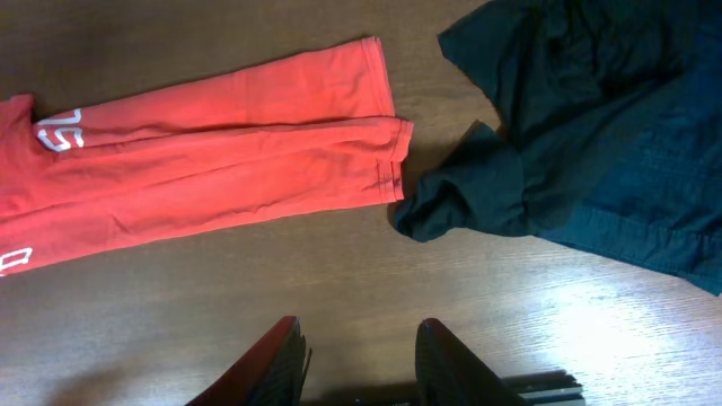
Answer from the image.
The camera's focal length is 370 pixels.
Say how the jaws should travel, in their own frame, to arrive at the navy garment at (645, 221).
right by 28.8 centimetres; down by 9.8 centimetres; forward by 25.4 centimetres
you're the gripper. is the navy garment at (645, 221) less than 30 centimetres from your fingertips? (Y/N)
N
